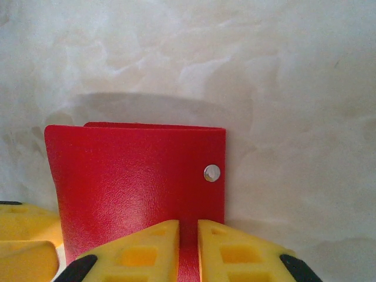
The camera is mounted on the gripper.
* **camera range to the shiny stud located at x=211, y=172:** 3.5 inches
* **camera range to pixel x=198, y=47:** 3.5 inches
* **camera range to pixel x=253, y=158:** 3.4 inches
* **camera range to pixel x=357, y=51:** 2.7 inches
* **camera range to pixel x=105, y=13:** 4.2 inches
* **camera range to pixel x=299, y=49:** 3.0 inches
